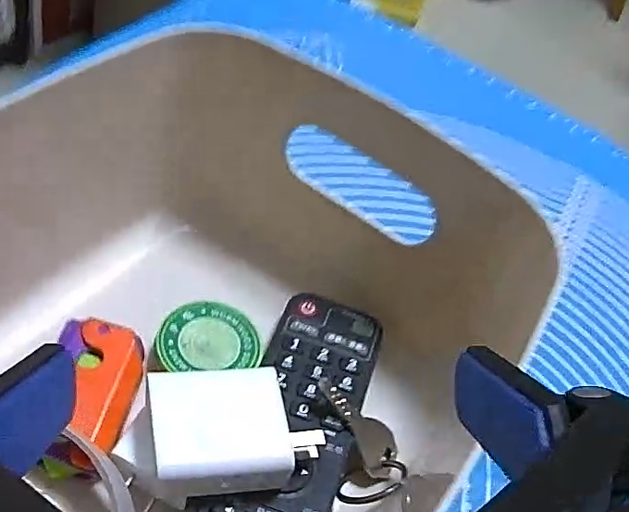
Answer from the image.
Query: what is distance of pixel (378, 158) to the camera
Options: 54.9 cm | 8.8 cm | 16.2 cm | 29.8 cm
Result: 29.8 cm
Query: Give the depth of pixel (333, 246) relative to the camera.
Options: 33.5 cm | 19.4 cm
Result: 33.5 cm
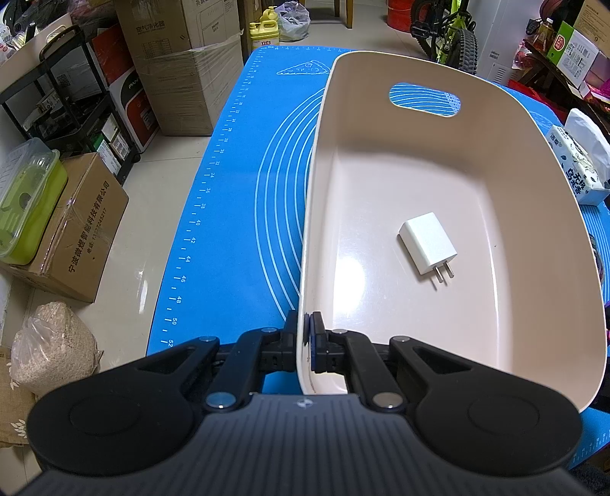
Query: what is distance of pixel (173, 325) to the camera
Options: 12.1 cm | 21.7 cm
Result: 21.7 cm
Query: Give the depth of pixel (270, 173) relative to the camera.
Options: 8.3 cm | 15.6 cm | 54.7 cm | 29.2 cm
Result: 29.2 cm
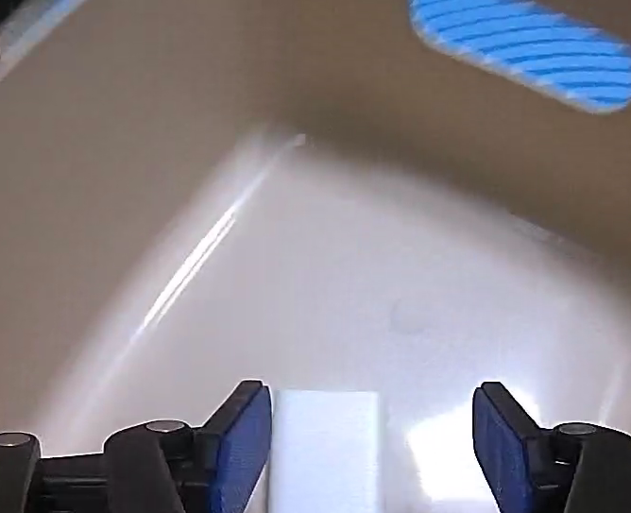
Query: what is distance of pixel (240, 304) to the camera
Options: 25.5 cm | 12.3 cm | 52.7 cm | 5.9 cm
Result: 25.5 cm
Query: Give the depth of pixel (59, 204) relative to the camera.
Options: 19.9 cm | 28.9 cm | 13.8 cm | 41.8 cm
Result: 19.9 cm
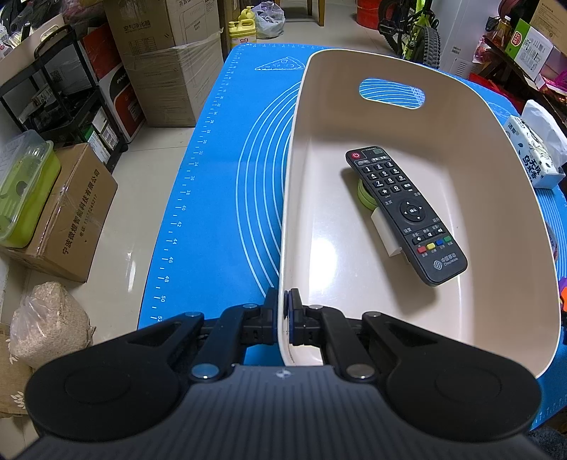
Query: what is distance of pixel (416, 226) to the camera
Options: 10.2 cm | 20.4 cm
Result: 20.4 cm
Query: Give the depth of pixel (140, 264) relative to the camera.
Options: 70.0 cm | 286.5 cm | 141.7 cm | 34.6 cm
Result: 70.0 cm
